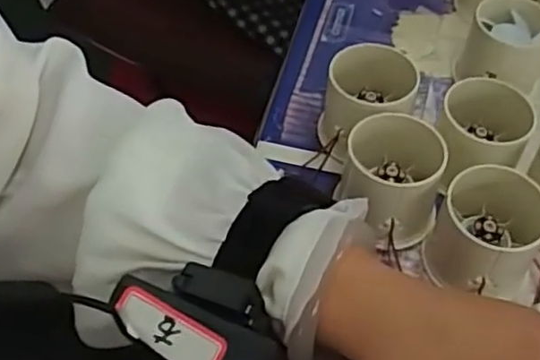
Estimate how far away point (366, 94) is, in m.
0.359
